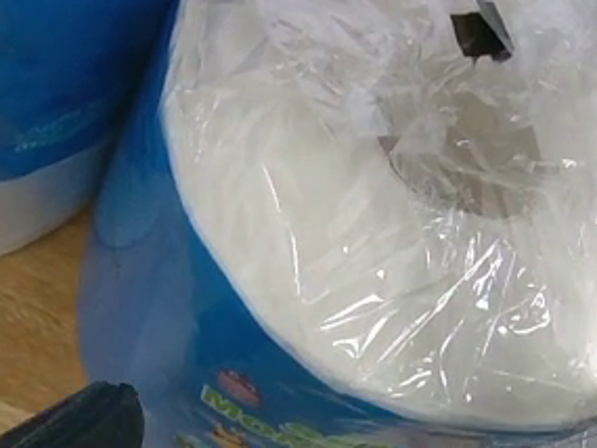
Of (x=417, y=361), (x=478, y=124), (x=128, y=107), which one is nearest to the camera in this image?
(x=417, y=361)

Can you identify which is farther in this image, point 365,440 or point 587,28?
point 587,28

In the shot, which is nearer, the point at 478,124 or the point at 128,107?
the point at 478,124

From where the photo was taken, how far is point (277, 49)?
129 mm

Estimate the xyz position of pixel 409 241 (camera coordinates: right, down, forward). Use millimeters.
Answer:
(17, 3, 123)

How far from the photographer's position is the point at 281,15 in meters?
0.132

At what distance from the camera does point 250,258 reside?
0.387 feet

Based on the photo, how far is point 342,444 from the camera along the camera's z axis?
137 mm

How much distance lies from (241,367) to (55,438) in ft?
0.094

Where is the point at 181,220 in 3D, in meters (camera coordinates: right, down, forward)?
(-0.017, 0.000, 0.122)

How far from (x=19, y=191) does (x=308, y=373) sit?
92 mm

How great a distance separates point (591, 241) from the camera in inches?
5.34

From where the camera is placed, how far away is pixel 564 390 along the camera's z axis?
124 mm

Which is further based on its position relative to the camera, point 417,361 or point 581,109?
point 581,109

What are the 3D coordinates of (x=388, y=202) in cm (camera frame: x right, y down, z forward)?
(1.4, -0.3, 12.4)

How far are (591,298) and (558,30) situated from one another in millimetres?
53

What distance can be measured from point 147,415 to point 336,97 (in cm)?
8.7

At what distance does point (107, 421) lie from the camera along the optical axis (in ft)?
0.443

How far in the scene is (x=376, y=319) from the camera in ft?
0.389

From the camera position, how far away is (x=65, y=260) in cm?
22.1

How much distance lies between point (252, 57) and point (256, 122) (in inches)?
0.41

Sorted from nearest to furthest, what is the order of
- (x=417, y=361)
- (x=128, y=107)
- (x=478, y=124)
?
(x=417, y=361) < (x=478, y=124) < (x=128, y=107)

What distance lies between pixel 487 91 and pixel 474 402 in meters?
0.055
